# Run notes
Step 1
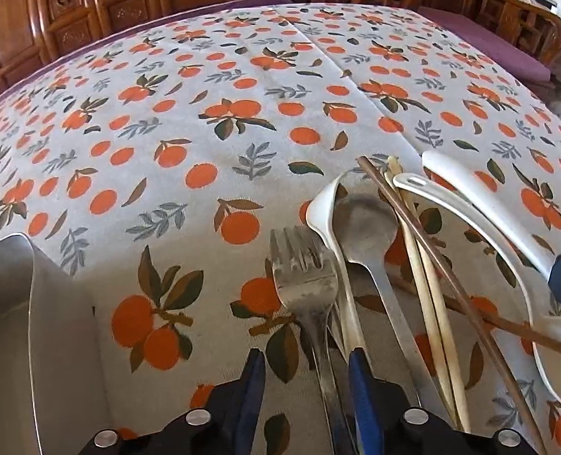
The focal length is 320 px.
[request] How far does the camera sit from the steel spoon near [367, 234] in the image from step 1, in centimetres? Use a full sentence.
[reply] The steel spoon near [367, 234] in the image from step 1 sits 15 centimeters from the camera.
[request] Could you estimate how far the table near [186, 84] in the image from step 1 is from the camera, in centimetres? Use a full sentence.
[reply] The table near [186, 84] in the image from step 1 sits 27 centimeters from the camera.
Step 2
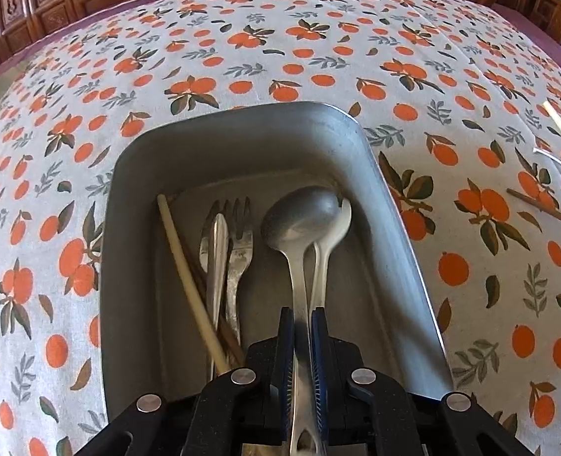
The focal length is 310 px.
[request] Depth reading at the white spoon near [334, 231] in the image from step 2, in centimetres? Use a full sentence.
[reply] From where the picture was taken, the white spoon near [334, 231] in the image from step 2 is about 15 centimeters away.
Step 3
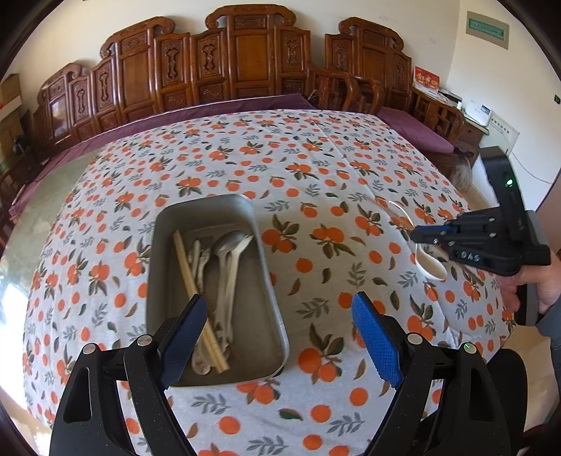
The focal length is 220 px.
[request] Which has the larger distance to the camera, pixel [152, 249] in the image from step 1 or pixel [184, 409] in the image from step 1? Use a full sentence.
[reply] Of pixel [152, 249] in the image from step 1 and pixel [184, 409] in the image from step 1, the one with the larger depth is pixel [152, 249] in the image from step 1.
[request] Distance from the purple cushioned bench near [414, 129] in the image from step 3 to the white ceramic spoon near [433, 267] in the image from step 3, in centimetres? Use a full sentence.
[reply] distance from the white ceramic spoon near [433, 267] in the image from step 3 to the purple cushioned bench near [414, 129] in the image from step 3 is roughly 101 centimeters
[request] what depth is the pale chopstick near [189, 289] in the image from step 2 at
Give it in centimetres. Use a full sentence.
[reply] The distance between the lens and the pale chopstick near [189, 289] in the image from step 2 is 14 centimeters.
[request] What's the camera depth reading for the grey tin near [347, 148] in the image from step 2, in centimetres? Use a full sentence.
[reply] From where the picture was taken, the grey tin near [347, 148] in the image from step 2 is about 15 centimeters away.
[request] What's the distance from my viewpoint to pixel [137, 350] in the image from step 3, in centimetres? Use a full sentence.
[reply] From the look of it, pixel [137, 350] in the image from step 3 is 6 centimeters from the camera.
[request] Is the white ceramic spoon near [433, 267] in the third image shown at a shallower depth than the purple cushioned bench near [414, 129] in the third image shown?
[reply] yes
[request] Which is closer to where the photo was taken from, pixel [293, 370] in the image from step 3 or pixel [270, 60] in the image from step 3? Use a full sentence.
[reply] Weighing pixel [293, 370] in the image from step 3 against pixel [270, 60] in the image from step 3 for camera distance, the nearer is pixel [293, 370] in the image from step 3.
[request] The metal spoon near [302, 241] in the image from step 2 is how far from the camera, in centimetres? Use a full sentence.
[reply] The z-distance from the camera to the metal spoon near [302, 241] in the image from step 2 is 15 centimeters.
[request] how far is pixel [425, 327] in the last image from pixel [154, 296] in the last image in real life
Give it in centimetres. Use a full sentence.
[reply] The Euclidean distance from pixel [154, 296] in the last image to pixel [425, 327] in the last image measures 32 centimeters.
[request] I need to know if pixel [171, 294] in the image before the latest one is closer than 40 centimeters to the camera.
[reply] yes
